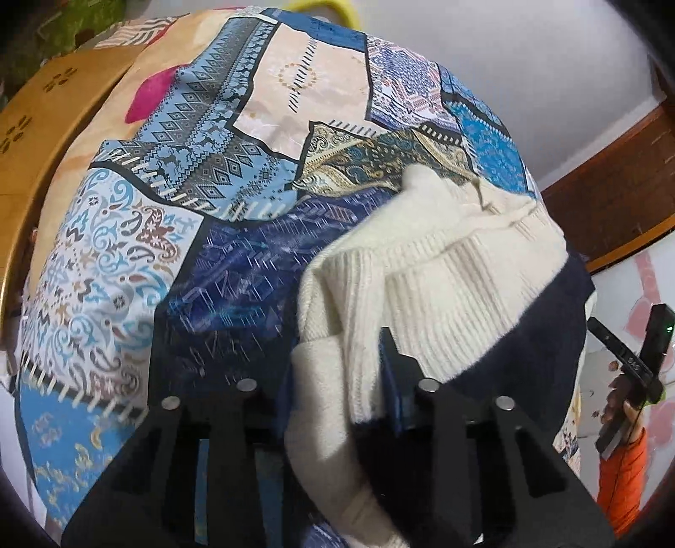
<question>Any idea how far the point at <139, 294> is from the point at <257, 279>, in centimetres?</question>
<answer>Roughly 7.2 centimetres.</answer>
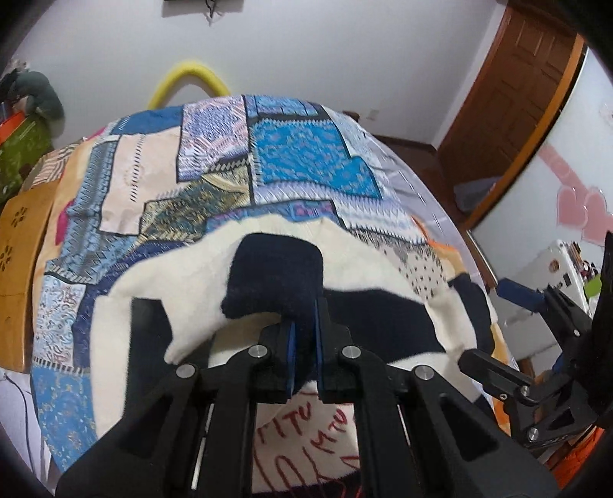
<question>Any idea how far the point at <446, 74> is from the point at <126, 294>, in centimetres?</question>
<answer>Roughly 229.8 centimetres.</answer>
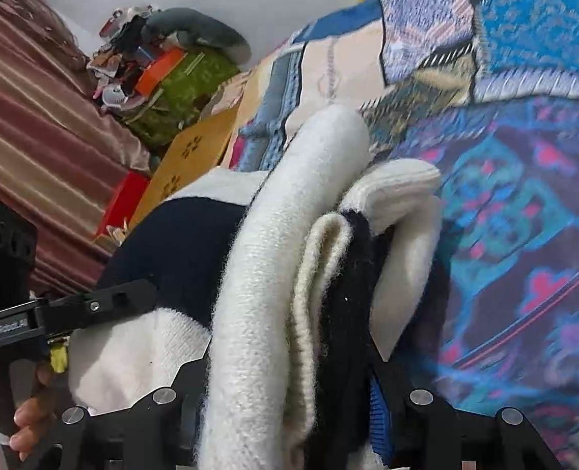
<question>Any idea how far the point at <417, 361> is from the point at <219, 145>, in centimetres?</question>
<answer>Roughly 65.3 centimetres.</answer>
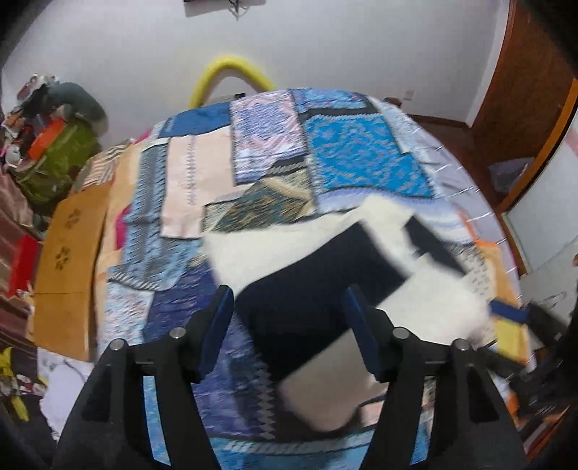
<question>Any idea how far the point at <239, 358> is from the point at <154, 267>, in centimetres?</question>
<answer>Roughly 23.9 centimetres.</answer>
